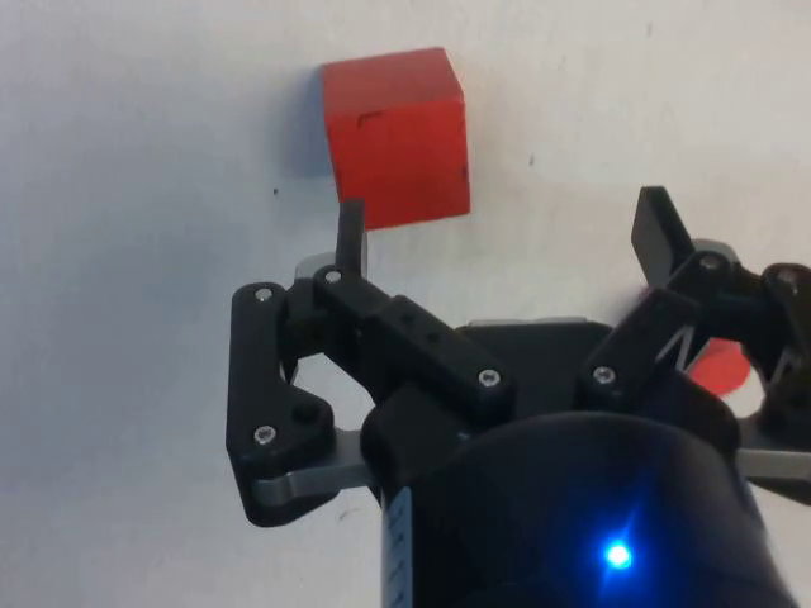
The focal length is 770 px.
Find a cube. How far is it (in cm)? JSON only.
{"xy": [394, 136], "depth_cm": 26.8}
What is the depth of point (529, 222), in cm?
35.9
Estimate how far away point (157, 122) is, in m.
0.315
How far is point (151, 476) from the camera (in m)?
0.431
